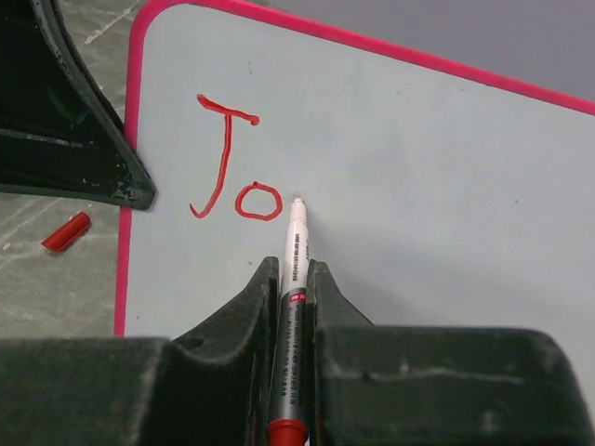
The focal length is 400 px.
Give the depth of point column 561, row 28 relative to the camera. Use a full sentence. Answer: In this image, the depth of point column 561, row 28 is roughly 45.9 centimeters.
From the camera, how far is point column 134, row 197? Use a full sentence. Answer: Point column 134, row 197 lies at roughly 19.6 centimeters from the camera.
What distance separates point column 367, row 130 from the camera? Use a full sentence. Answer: As far as I can tell, point column 367, row 130 is 19.5 centimeters from the camera.
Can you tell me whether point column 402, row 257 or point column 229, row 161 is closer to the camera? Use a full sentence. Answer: Between point column 402, row 257 and point column 229, row 161, the one closer to the camera is point column 229, row 161.
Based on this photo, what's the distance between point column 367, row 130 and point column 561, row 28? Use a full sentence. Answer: Measured in 3D, the distance from point column 367, row 130 to point column 561, row 28 is 42.7 centimeters.
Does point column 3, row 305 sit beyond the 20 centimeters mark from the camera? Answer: yep
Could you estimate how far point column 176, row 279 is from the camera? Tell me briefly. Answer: Point column 176, row 279 is at a depth of 22.7 centimeters.
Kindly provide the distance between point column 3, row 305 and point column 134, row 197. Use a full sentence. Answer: The 3D distance between point column 3, row 305 and point column 134, row 197 comes to 21.5 centimeters.
